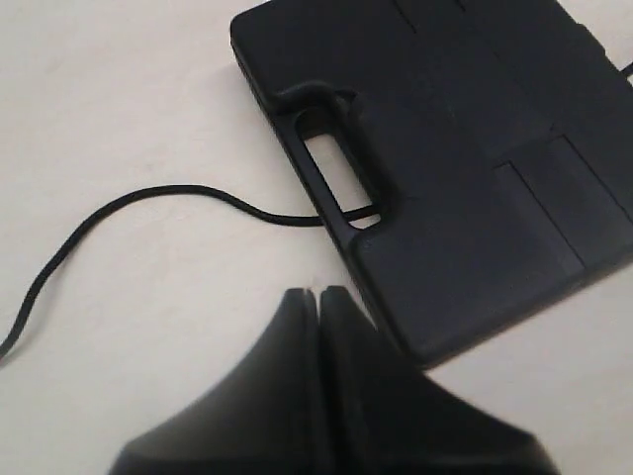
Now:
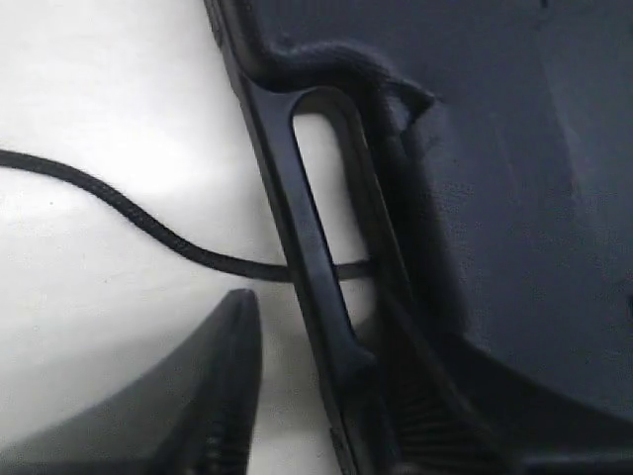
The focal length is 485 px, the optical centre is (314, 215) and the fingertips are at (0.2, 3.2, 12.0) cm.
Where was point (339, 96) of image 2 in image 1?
[318, 110]
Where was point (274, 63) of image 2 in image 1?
[278, 101]
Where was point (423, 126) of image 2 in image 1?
[355, 105]
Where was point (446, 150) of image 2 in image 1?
[368, 112]
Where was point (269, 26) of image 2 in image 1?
[269, 82]
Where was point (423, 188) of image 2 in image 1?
[362, 133]
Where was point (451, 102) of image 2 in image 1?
[366, 90]
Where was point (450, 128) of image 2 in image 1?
[367, 101]
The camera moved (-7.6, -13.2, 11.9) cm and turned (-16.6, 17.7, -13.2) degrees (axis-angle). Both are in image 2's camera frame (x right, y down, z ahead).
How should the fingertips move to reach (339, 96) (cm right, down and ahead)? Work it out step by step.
Same point in image 1: (318, 110)
Lens distortion: small
Corrected for the turn = (318, 110) rotated by (16.6, -17.7, 13.2) degrees = (202, -74)
Shift in y = -74 − 96 = -170 px
Pixels from centre = -74 − 215 = -289 px
Depth = (focal length × move down − pixels from centre × move ahead) ÷ shift = (485 × (-13.2) − (-289) × 11.9) ÷ (-170) = (-6402 − (-3439.1)) ÷ (-170) = -2962.9 ÷ (-170) = 17.4 cm
Right of the camera = (x − centre x) × depth ÷ focal length = (339 − 314) × 17.4 ÷ 485 = 0.9 cm
Down from the camera = (y − centre y) × depth ÷ focal length = (96 − 215) × 17.4 ÷ 485 = -4.3 cm
From the fingertips = (right, down, depth) − fingertips = (0.9, -4.3, 17.4) − (0.2, 3.2, 12.0) = (0.7, -7.5, 5.4) cm
Is that point where the fingertips would close? no
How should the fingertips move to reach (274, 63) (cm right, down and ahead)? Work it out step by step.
Same point in image 1: (278, 101)
Lens distortion: small
Corrected for the turn = (278, 101) rotated by (16.6, -17.7, 13.2) degrees = (156, -104)
Shift in y = -104 − 63 = -167 px
Pixels from centre = -104 − 215 = -319 px
Depth = (focal length × move down − pixels from centre × move ahead) ÷ shift = (485 × (-13.2) − (-319) × 11.9) ÷ (-167) = (-6402 − (-3796.1)) ÷ (-167) = -2605.9 ÷ (-167) = 15.6 cm
Right of the camera = (x − centre x) × depth ÷ focal length = (274 − 314) × 15.6 ÷ 485 = -1.3 cm
Down from the camera = (y − centre y) × depth ÷ focal length = (63 − 215) × 15.6 ÷ 485 = -4.9 cm
From the fingertips = (right, down, depth) − fingertips = (-1.3, -4.9, 15.6) − (0.2, 3.2, 12.0) = (-1.5, -8.1, 3.6) cm
Is that point where the fingertips would close? no
